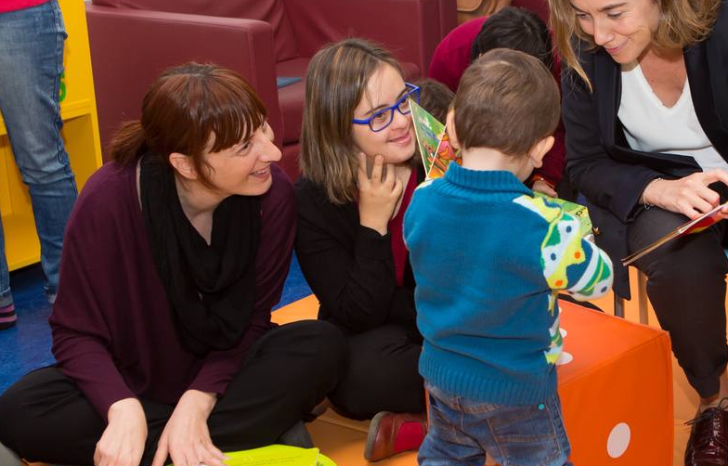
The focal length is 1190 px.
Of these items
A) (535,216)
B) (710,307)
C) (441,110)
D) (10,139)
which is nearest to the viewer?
(535,216)

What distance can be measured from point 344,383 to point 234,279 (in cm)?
31

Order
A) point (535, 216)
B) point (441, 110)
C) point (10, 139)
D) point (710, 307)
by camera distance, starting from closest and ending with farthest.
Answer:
point (535, 216)
point (710, 307)
point (441, 110)
point (10, 139)

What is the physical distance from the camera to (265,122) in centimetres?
223

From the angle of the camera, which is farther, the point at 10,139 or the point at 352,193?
the point at 10,139

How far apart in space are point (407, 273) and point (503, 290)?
0.75 m

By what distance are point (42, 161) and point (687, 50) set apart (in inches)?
69.2

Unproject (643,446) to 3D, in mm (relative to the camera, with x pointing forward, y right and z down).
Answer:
(2083, 500, 381)

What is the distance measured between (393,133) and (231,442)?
0.66m

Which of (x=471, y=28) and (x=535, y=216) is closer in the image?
(x=535, y=216)

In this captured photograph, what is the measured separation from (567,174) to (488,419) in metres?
0.84

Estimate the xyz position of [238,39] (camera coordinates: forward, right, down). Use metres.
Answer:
(3.68, -0.38, -0.58)

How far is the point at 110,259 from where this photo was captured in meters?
2.25

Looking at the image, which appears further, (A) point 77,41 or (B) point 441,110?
(A) point 77,41

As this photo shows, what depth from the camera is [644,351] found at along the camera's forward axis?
2.05m

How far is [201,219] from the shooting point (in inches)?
91.5

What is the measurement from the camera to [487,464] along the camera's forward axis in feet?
6.53

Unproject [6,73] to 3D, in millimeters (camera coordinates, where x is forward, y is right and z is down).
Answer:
(3105, -892, -397)

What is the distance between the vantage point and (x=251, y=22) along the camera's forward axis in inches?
146

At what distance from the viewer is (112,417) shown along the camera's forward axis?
216cm

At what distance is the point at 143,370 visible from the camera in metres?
2.33

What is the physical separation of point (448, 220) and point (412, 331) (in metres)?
0.73

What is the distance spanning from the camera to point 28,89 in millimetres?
3142
